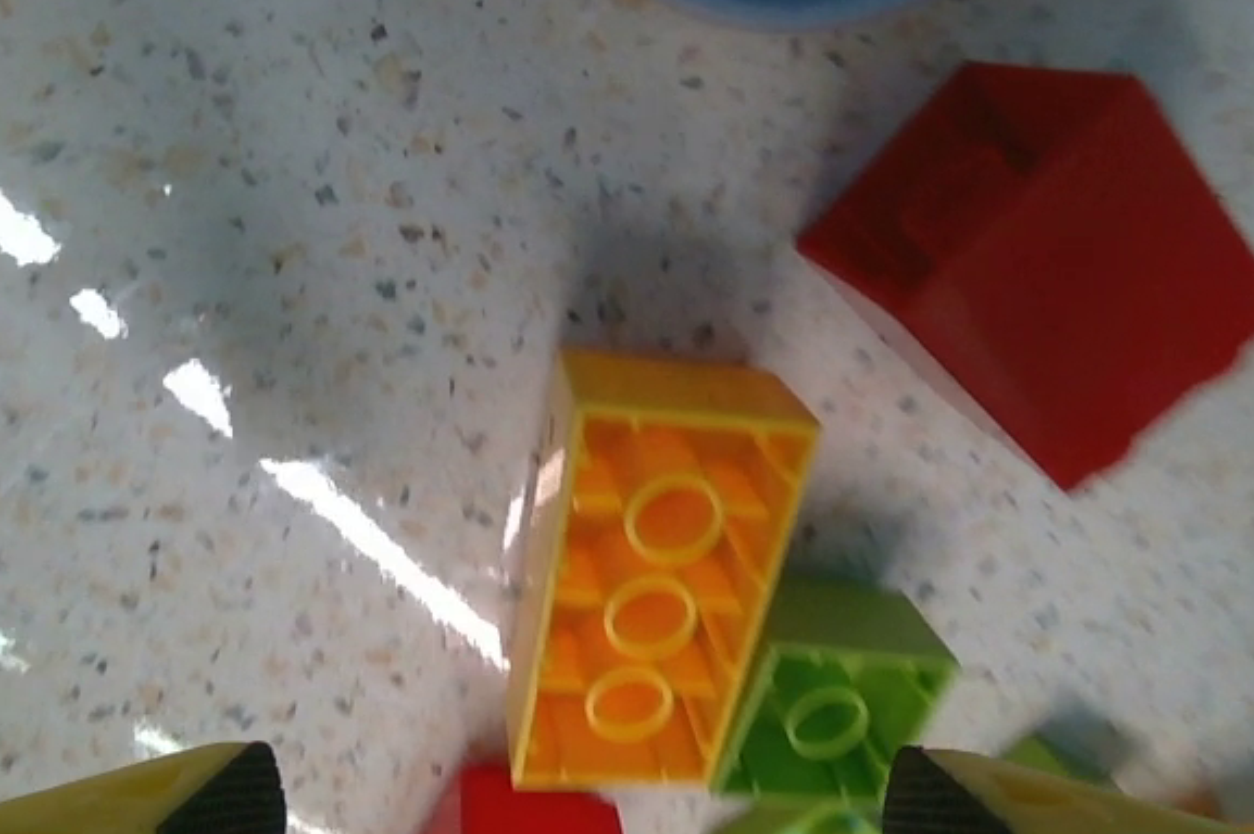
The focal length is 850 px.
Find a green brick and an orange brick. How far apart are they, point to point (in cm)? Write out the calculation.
Green brick: pixel (833, 702), depth ~ 13.3 cm
Orange brick: pixel (659, 602), depth ~ 12.0 cm
Difference across the image ~ 3.4 cm
Depth difference = 13.3 - 12.0 = 1.3 cm
Total distance = sqrt(difference across the image**2 + depth difference**2) = sqrt(3.4**2 + 1.3**2) = 3.6 cm
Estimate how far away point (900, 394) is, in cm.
13.1
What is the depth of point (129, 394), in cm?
11.6
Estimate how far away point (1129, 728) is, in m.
0.176
